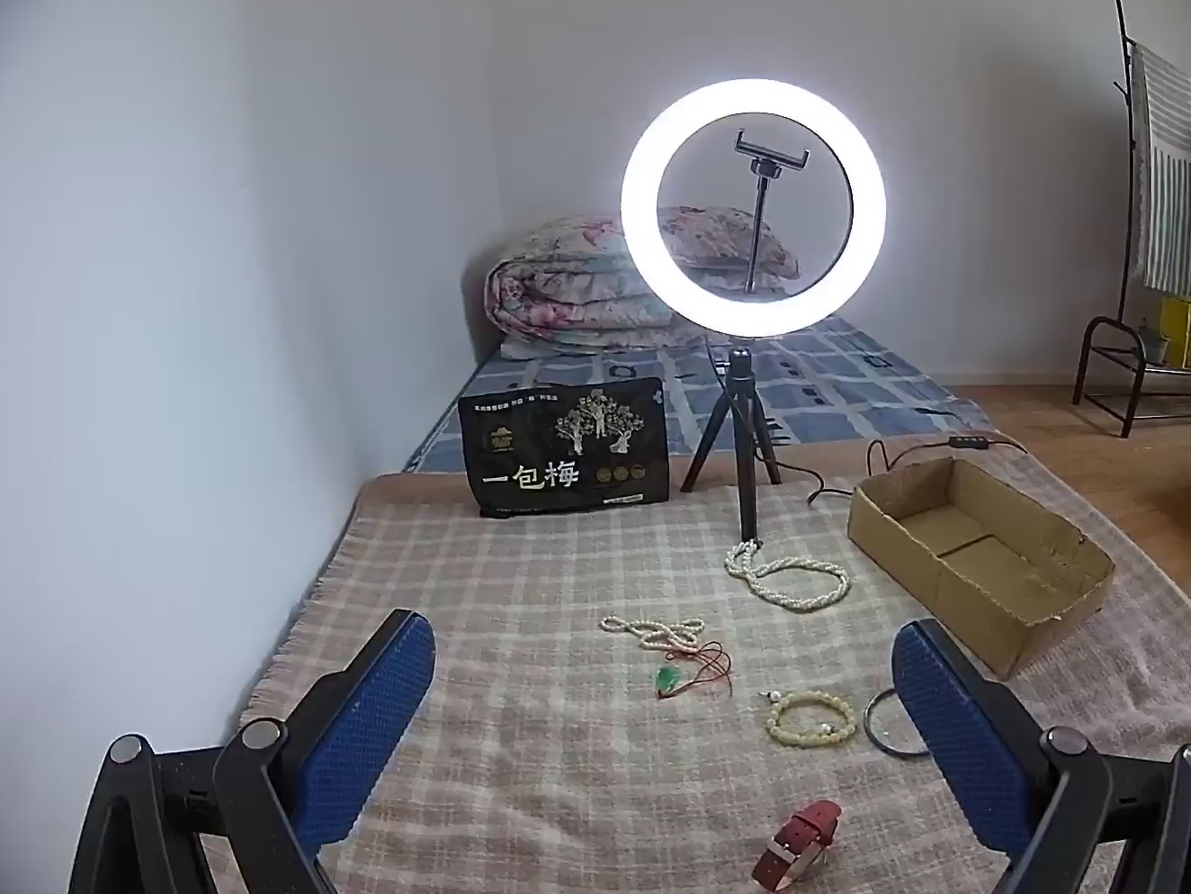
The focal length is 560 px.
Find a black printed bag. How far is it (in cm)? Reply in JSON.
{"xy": [553, 447], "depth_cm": 62.2}
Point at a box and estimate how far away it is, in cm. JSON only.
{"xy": [998, 565], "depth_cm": 49.5}
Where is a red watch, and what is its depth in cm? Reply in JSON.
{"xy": [808, 833], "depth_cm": 24.3}
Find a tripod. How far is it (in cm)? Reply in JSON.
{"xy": [738, 398], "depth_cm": 58.2}
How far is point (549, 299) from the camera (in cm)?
121.8
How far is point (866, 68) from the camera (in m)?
1.39
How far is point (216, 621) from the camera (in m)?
0.35
